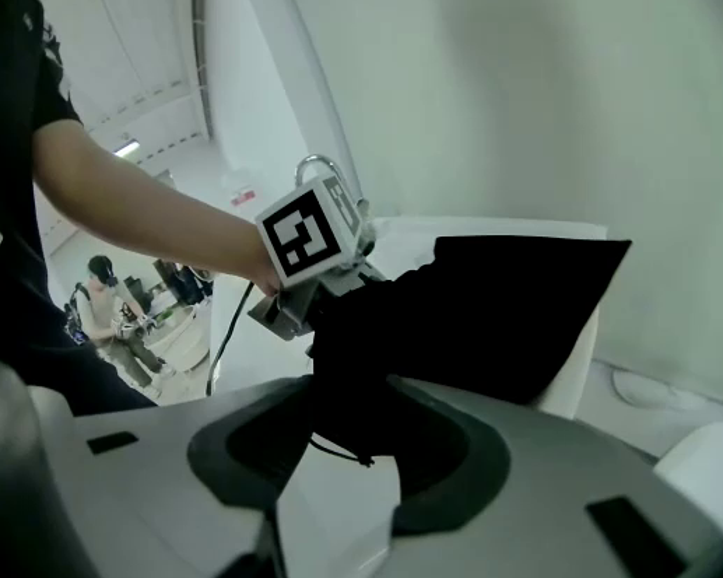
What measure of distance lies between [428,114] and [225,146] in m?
2.91

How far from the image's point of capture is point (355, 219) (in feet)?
0.63

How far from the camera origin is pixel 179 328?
1.64 meters

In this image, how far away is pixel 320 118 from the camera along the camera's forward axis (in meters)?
0.61

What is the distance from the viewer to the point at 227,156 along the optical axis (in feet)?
7.63

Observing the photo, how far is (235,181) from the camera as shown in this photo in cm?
132.7

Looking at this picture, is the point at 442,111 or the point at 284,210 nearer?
the point at 284,210

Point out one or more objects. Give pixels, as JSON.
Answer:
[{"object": "thin cord", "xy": [341, 455]}]

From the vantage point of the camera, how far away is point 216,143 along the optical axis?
2.89m

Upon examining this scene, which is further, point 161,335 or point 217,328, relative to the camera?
point 161,335

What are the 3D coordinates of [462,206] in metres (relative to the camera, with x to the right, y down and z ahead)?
(0.267, -0.213, 0.500)

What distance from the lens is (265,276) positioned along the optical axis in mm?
211

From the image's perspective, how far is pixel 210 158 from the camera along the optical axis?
3043 mm

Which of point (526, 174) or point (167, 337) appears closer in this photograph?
point (526, 174)

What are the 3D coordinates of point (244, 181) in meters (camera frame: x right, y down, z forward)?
(-0.896, -0.809, 1.345)

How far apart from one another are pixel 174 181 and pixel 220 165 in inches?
38.95

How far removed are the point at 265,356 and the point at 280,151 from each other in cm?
93.0

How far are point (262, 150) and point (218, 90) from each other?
3.758 feet
